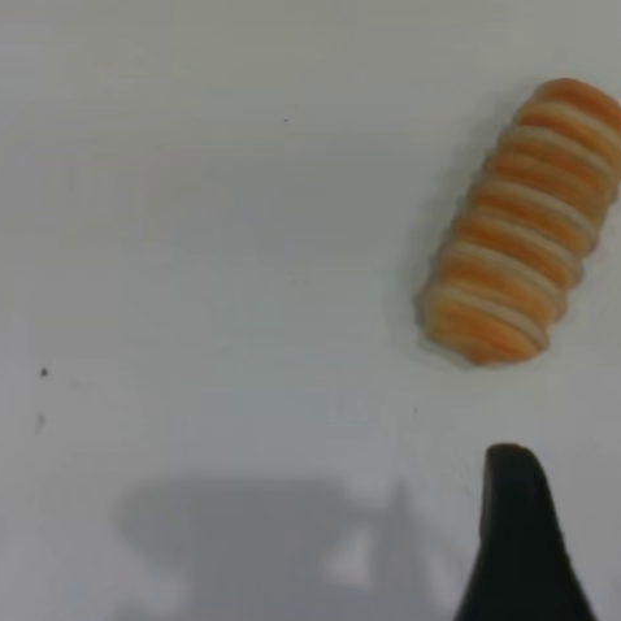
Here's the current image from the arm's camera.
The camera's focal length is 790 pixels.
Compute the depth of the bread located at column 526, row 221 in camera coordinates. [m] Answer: 0.315 metres
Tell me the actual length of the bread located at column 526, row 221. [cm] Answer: 12.0 centimetres
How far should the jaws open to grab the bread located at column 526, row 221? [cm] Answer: 5.7 centimetres
